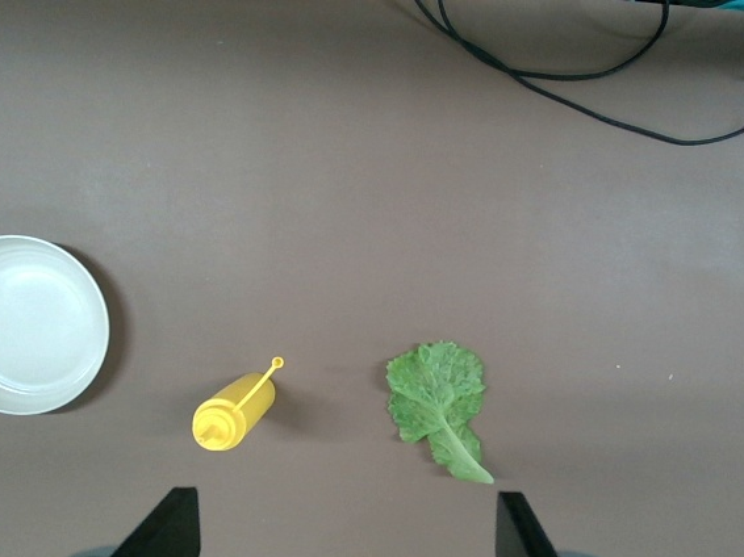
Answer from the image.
Q1. how far sideways is the yellow squeeze bottle from the tool tip
(Unit: mm) Return JSON. Positive means right.
A1. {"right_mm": -120}

Q2. Ignoring left-right and up-down, how far ahead of the fingers along the gripper's pointing direction is the yellow squeeze bottle? (Unit: mm) Return JSON.
A2. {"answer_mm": 277}

Q3. Give the lateral move that would center the gripper on the green lettuce leaf. (Unit: mm) Return JSON. Use signs: + is right.
A3. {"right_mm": 73}

Q4. Given the gripper's current pointing direction, how far ahead of the fingertips is the green lettuce leaf? (Unit: mm) Return JSON.
A4. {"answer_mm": 400}

